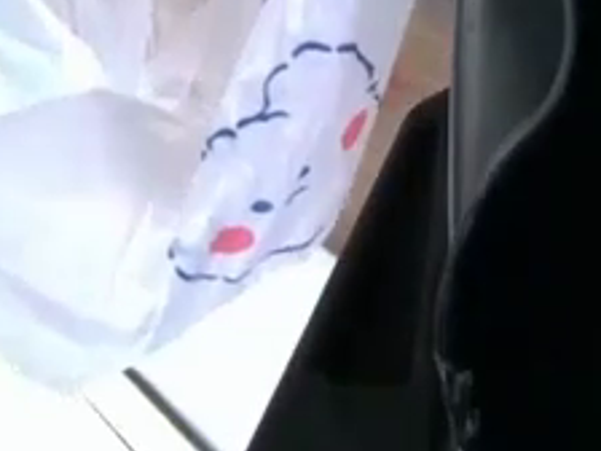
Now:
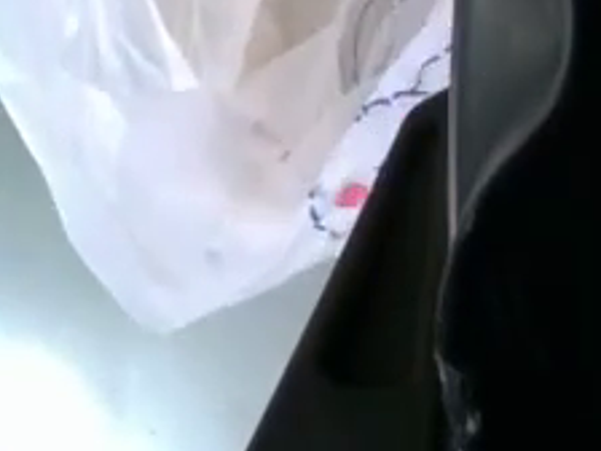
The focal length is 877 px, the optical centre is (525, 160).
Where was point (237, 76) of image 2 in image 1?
[149, 38]
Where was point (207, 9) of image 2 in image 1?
out of view
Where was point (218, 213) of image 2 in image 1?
[123, 233]
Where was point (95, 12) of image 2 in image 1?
out of view
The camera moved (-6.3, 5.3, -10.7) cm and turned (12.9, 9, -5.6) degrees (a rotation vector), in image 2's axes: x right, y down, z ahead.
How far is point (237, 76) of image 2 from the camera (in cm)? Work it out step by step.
In image 1: (149, 38)
Lens distortion: small
With the camera's turn undone = (149, 38) rotated by (-12.9, -9, 5.6) degrees = (-17, 189)
Disparity in x = -17 - 237 = -254 px
Pixels from centre = -17 - 525 = -542 px
Depth = (focal length * move right - pixels from centre * move ahead) / disparity = (877 * (-6.3) - (-542) * (-10.7)) / (-254) = (-5525.1 - 5799.4) / (-254) = -11324.5 / (-254) = 44.6 cm
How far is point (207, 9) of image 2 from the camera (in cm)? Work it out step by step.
In image 1: out of view, so can't triangulate
Depth ~ 44.0 cm
